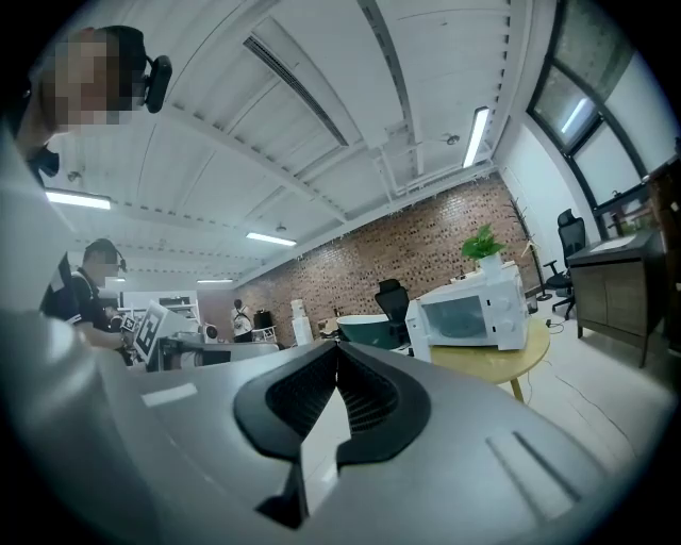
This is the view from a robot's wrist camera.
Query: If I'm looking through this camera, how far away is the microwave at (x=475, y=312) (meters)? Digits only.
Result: 0.55
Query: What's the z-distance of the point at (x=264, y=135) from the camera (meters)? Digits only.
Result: 1.39
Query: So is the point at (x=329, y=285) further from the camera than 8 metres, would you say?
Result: no
